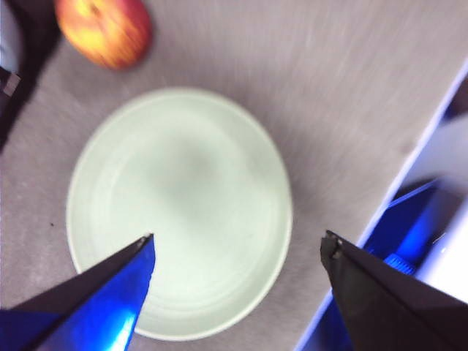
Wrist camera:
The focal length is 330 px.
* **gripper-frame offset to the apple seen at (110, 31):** Left 10.2 cm, then up 8.7 cm, then forward 17.3 cm
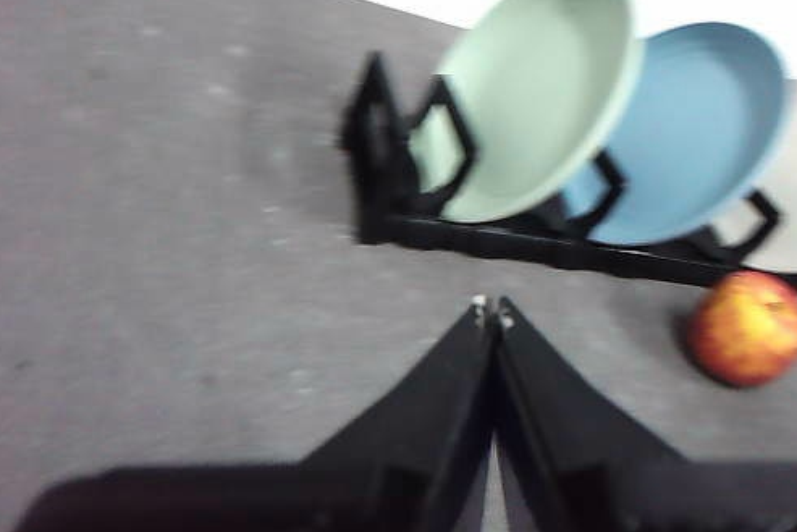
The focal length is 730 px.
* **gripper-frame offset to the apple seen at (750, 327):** Right 16.3 cm, then down 18.2 cm, then forward 28.7 cm
